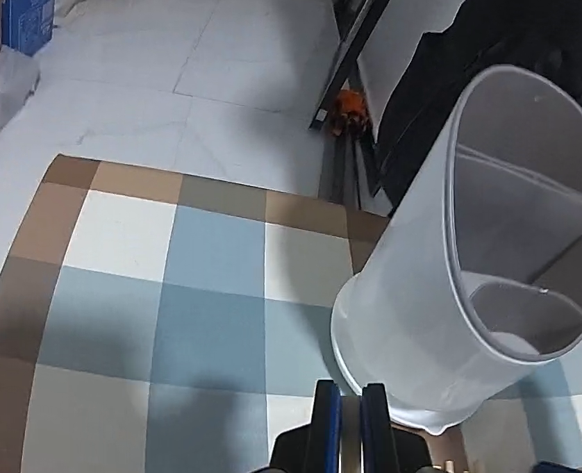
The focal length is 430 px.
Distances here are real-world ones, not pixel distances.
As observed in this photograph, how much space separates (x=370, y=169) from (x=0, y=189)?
33.02 inches

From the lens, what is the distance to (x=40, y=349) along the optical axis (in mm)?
190

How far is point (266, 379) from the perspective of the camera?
0.732 ft

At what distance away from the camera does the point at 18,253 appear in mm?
218

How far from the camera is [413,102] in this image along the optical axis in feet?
1.860

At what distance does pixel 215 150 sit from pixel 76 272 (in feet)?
2.538

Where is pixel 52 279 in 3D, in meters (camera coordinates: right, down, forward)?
(-0.137, 0.020, 0.217)

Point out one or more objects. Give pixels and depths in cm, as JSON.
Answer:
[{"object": "black bag", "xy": [542, 27], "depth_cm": 34.9}, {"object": "white utensil holder", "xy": [485, 262], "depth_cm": 20.7}, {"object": "tiled floor", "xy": [221, 27], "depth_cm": 139.1}, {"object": "checked tablecloth", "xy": [153, 305], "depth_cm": 23.0}]

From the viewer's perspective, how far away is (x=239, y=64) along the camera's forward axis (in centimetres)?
125.3

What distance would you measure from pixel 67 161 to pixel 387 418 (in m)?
0.274

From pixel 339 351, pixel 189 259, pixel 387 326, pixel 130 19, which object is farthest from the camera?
pixel 130 19

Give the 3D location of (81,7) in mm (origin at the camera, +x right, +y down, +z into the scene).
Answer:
(-761, -828, 1236)

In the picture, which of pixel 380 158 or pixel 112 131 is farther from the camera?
pixel 112 131

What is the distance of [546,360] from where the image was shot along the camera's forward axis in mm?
156

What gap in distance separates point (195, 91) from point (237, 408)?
40.74 inches

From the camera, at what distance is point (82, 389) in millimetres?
186

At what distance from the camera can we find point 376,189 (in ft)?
3.115

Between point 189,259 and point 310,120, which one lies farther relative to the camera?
point 310,120
